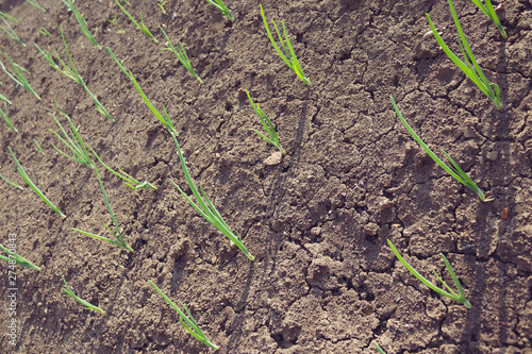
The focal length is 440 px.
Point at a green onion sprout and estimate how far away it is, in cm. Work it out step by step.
Pixel: (450, 169)
Edge pixels: (389, 97), (489, 201)
Span in the image = sqrt((489 - 389)**2 + (201 - 97)**2) = 144 px
True span ~ 15.0 cm
Depth = focal length * true span / span in the image = 440 * 15.0 / 144 = 45.8 cm
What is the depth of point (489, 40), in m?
0.49
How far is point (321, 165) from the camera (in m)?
0.54
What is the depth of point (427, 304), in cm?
44.5
